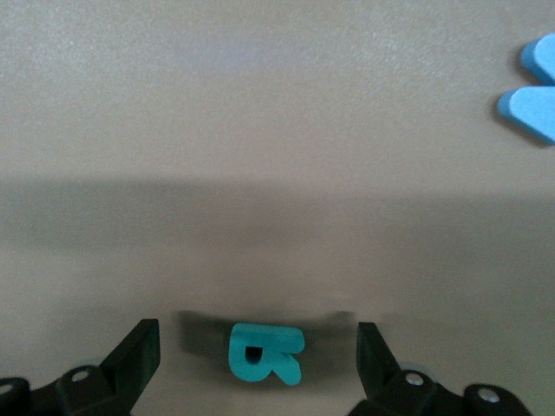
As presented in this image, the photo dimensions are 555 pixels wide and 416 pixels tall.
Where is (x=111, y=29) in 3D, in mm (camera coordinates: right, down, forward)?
(-65, -70, 128)

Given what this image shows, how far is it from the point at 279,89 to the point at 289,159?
1.10 inches

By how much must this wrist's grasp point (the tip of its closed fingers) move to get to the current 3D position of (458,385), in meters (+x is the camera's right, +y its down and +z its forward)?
(0.098, 0.024, 0.000)

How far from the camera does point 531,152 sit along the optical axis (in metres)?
0.138

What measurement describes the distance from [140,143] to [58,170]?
3.7 cm

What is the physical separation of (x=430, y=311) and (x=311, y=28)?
133mm

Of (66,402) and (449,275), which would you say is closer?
(66,402)

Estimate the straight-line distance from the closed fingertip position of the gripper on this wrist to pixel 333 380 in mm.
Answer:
42

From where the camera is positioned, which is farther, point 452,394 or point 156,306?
point 156,306

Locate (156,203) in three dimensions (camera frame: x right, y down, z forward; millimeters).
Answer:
(-53, -4, 144)

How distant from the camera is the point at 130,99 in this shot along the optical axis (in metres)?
0.134

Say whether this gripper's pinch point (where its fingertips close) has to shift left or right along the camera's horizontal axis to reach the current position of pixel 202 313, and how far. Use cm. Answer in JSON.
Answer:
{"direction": "left", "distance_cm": 2.6}

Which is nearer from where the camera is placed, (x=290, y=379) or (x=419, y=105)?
(x=419, y=105)

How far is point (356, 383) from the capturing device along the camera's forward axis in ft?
0.540

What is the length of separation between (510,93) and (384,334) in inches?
4.54

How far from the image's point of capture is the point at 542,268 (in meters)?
0.150

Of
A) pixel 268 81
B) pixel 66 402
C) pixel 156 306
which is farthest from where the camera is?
pixel 156 306

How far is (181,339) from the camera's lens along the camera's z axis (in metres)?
0.159

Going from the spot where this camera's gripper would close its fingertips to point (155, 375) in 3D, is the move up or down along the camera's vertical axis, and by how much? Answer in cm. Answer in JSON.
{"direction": "down", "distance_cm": 1.8}

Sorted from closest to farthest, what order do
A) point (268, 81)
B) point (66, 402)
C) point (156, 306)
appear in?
point (66, 402), point (268, 81), point (156, 306)

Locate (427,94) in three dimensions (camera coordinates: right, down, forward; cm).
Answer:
(5.9, -4.7, 13.3)

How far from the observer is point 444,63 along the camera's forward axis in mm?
130

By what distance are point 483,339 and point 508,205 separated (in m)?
0.065

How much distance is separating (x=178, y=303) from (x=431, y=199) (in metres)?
0.122

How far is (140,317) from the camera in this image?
157 millimetres

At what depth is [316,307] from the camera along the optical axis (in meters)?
0.155

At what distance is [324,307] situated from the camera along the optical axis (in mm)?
155
